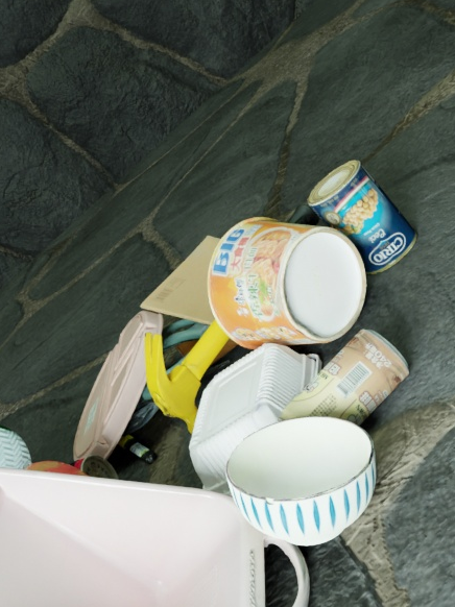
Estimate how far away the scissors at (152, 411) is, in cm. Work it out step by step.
Edges: (126, 438), (220, 358)
Physical size across the view ≈ 15.6 cm
Apparent size = √((220 - 126)² + (438 - 358)²) = 123 px
Focal length ≈ 960 px
Distance from the camera = focal length × physical size / apparent size = 960 × 15.6 / 123 = 121.8 cm
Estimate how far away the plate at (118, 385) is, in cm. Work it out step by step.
Edges: (147, 310), (83, 458)
Physical size across the view ≈ 20.8 cm
Apparent size = √((147 - 83)² + (458 - 310)²) = 161 px
Distance from the camera = focal length × physical size / apparent size = 960 × 20.8 / 161 = 124.0 cm
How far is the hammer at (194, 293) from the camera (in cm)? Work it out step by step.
Edges: (300, 206), (172, 417)
Physical size across the view ≈ 28.0 cm
Apparent size = √((300 - 172)² + (417 - 206)²) = 247 px
Distance from the camera = focal length × physical size / apparent size = 960 × 28.0 / 247 = 108.8 cm
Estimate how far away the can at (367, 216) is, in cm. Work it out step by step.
Edges: (325, 176), (399, 261)
Physical size across the view ≈ 12.7 cm
Apparent size = √((399 - 325)² + (261 - 176)²) = 113 px
Distance from the camera = focal length × physical size / apparent size = 960 × 12.7 / 113 = 107.9 cm
